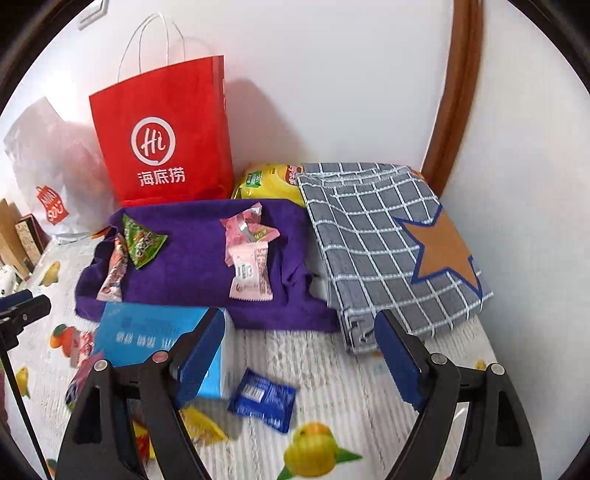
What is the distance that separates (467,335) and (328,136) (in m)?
0.446

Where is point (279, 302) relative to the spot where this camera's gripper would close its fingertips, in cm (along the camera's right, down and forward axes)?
(-2.5, 2.6, 14.0)

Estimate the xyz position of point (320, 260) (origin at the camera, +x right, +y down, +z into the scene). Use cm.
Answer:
(3.1, 1.5, 33.3)

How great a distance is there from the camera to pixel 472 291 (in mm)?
262

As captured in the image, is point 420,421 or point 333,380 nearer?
point 420,421

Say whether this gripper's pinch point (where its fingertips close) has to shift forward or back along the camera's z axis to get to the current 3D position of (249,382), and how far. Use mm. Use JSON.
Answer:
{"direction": "forward", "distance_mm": 69}

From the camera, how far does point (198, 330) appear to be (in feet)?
0.279

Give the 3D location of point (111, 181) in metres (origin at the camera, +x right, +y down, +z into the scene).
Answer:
(-0.346, -0.128, 0.297)

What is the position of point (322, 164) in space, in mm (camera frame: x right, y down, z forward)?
(43, -163, 408)

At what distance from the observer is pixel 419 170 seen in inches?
19.85

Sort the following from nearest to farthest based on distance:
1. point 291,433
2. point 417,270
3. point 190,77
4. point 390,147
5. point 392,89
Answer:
point 291,433 → point 190,77 → point 417,270 → point 392,89 → point 390,147

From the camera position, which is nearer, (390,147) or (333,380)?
(333,380)

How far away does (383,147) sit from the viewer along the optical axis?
1.492 feet

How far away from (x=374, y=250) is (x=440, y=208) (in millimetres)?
180

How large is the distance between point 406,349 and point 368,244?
260 millimetres

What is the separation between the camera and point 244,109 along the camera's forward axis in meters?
0.365

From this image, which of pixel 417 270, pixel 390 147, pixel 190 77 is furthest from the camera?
pixel 390 147

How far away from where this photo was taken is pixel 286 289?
275mm

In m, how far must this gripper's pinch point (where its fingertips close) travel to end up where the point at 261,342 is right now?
0.139

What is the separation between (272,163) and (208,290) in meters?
0.300

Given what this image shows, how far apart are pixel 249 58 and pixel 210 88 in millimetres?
148

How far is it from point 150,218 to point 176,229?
65 mm

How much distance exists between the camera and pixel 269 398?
184 mm

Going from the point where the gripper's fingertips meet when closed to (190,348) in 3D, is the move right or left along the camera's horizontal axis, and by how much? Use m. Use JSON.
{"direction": "left", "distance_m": 0.043}

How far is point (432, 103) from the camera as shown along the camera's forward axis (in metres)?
0.373

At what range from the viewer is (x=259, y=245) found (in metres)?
0.302

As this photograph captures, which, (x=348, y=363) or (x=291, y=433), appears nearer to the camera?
(x=291, y=433)
